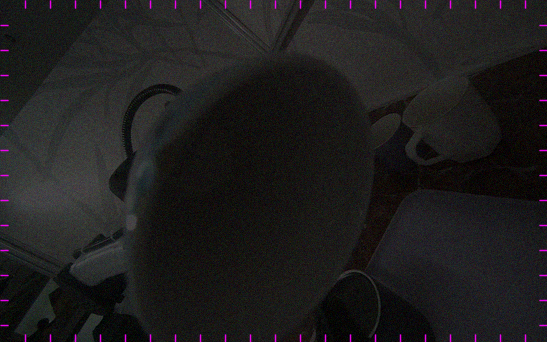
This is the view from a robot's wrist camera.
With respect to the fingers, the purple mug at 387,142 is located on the right.
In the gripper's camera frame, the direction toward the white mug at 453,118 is up.
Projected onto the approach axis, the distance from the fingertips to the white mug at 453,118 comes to 19.6 cm.
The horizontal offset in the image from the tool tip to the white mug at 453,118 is 25.4 cm right.
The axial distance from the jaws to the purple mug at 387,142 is 29.0 cm.
